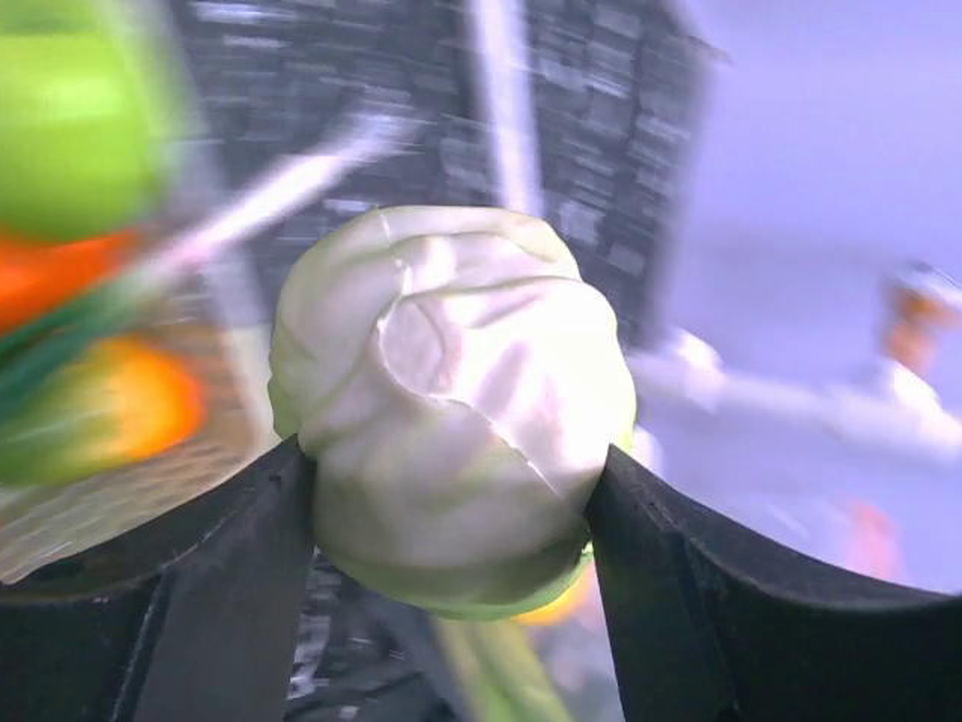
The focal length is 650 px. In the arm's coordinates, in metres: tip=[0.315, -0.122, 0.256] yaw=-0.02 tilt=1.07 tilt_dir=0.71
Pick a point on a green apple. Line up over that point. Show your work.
Green apple: pixel (15, 116)
Going straight down, the gripper lands at: (16, 323)
Error right in the picture ≈ -0.030 m
Error up in the picture ≈ 0.077 m
Picture right, in the arm's axes = (cos(yaw), sin(yaw)) = (cos(-0.02), sin(-0.02)) = (1.000, -0.020)
Picture up, in the arm's axes = (-sin(yaw), cos(yaw)) = (0.020, 1.000)
Move = error right × picture right + error up × picture up = -0.030 × (1.000, -0.020) + 0.077 × (0.020, 1.000) = (-0.028, 0.078) m
Goal = tip + move = (0.315, -0.122) + (-0.028, 0.078) = (0.287, -0.044) m
Length of the move = √((-0.028)² + 0.078²) = 0.083 m
Already lined up (within 0.02 m)? 0.083 ≥ 0.02, so no
